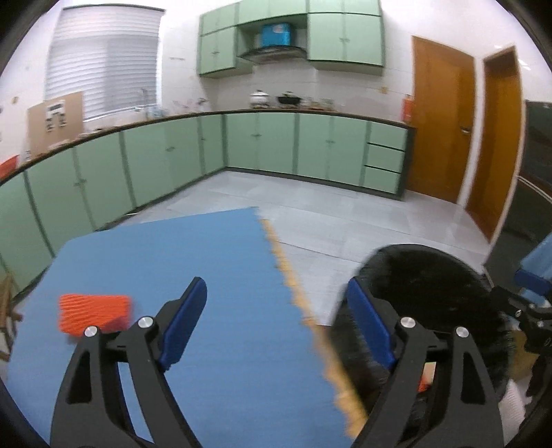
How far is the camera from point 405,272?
33.0cm

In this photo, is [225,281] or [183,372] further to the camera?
[225,281]

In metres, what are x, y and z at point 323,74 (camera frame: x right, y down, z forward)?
(0.554, -1.854, 2.060)

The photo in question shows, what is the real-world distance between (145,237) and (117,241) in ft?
0.242

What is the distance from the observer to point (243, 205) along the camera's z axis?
172.4 centimetres

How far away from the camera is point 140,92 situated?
1.588m

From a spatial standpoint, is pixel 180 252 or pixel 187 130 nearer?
pixel 180 252

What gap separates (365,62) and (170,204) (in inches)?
91.42

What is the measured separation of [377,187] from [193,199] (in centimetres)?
180.1

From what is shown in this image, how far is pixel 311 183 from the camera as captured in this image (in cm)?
220.3

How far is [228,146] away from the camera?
2.461 m

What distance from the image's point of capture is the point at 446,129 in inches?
67.88

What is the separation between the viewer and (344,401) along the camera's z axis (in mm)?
148

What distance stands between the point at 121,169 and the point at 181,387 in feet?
5.733

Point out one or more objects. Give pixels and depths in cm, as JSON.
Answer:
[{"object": "blue mat", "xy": [193, 262], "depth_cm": 32.2}]

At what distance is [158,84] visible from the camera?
5.781ft

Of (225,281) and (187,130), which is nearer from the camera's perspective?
(225,281)

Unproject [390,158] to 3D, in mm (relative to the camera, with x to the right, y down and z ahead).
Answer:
(1081, -651, 1762)
